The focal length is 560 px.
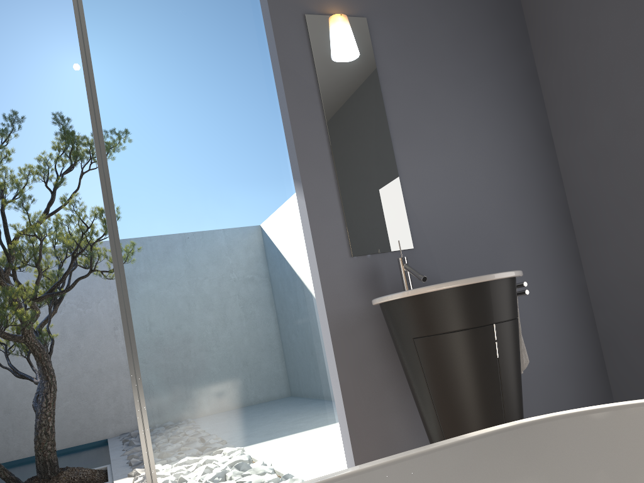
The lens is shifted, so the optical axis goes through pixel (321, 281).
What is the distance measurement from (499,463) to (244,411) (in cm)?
169

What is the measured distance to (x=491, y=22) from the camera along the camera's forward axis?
131 inches

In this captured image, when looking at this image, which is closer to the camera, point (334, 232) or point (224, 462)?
point (224, 462)

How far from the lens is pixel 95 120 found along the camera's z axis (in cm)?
248

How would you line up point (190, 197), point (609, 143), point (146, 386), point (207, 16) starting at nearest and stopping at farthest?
1. point (146, 386)
2. point (190, 197)
3. point (207, 16)
4. point (609, 143)

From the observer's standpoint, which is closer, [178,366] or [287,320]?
[178,366]

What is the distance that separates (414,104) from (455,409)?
1.69 meters

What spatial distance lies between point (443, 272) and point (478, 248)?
270 millimetres

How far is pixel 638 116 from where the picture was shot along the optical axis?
284cm

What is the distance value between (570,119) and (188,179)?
86.6 inches

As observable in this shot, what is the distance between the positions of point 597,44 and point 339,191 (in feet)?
5.40

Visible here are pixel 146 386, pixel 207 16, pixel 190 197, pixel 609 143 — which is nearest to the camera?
pixel 146 386

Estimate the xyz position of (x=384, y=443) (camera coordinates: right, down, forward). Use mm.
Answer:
(297, 766, 2643)

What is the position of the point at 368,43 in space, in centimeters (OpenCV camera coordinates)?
(25, -127, 295)

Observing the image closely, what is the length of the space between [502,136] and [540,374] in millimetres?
1367

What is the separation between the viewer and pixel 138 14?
8.67ft

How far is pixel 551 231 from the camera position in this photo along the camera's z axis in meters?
3.24

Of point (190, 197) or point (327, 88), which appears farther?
point (327, 88)

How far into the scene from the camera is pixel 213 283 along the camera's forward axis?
8.45 feet

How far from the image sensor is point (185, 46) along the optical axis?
270 centimetres

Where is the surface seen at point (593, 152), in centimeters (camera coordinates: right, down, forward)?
(152, -72, 311)

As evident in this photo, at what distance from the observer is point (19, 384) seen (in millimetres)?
7342

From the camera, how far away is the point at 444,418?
2.21 meters
